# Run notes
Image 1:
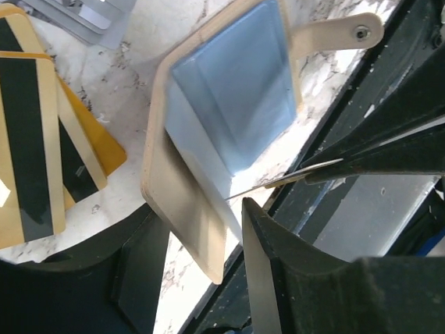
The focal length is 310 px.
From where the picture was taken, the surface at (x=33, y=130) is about 12 centimetres away.
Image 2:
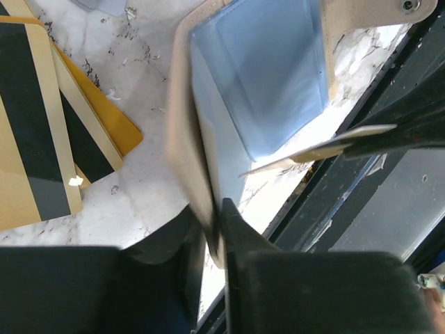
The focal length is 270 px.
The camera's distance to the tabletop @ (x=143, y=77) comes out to 13 centimetres.
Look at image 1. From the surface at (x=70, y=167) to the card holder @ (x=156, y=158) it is 5 centimetres.
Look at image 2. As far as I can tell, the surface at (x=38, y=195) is 12 centimetres from the camera.
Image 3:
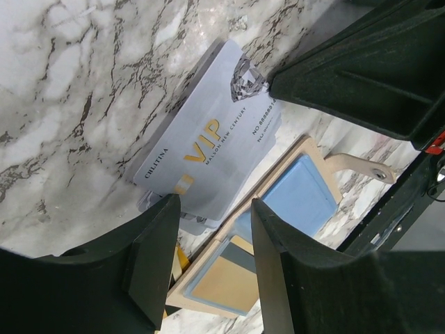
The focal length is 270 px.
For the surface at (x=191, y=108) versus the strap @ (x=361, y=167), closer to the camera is the surface at (x=191, y=108).
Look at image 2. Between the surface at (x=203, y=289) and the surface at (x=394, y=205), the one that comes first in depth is the surface at (x=203, y=289).
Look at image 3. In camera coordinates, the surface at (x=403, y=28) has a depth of 12 centimetres.
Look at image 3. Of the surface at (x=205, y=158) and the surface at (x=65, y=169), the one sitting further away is the surface at (x=205, y=158).
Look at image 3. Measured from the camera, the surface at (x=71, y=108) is 12 centimetres away.
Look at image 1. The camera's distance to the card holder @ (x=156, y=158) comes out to 12 centimetres.
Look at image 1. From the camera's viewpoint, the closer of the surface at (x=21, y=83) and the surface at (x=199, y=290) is the surface at (x=21, y=83).
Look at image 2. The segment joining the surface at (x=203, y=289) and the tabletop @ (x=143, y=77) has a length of 20 centimetres.
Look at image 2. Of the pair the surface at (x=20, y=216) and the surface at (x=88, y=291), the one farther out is the surface at (x=20, y=216).
